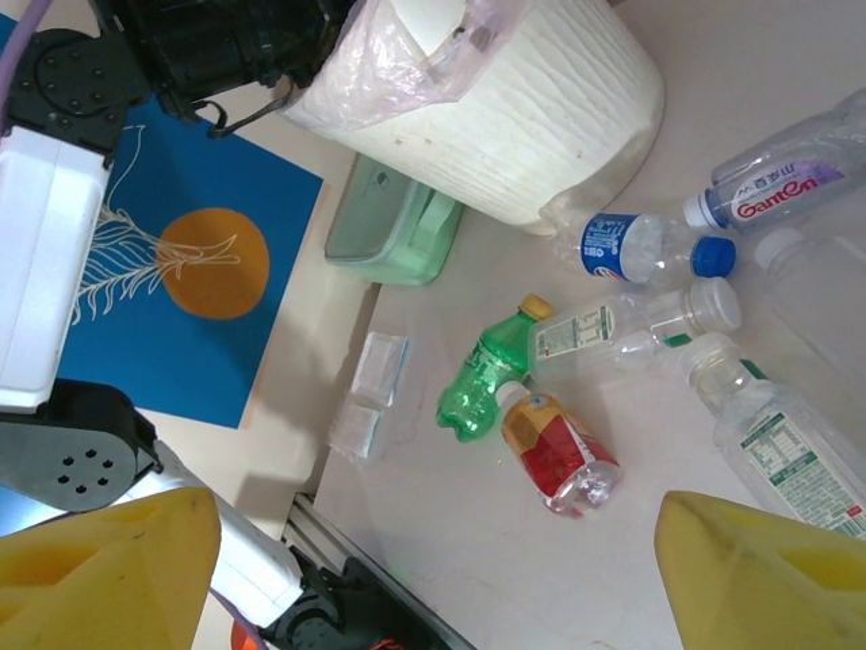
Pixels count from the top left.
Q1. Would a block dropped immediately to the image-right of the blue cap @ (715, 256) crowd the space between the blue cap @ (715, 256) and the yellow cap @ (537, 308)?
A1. No.

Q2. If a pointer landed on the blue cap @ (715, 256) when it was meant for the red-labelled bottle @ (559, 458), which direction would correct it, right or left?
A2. Left.

